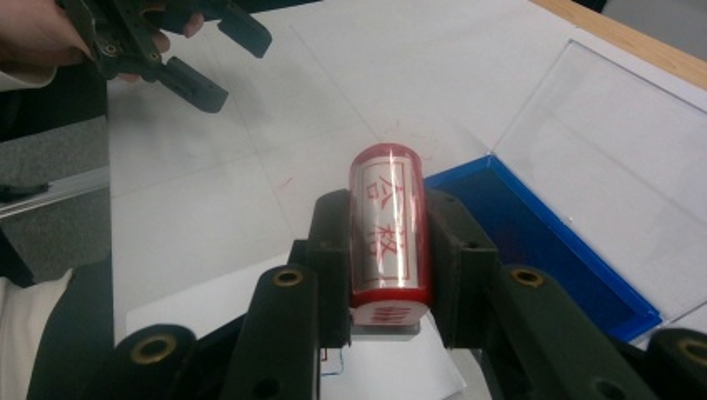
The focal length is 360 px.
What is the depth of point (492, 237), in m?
0.21
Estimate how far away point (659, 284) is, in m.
0.21
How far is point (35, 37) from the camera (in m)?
0.26
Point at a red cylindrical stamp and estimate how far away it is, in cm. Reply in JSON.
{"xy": [389, 225], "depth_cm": 8.3}
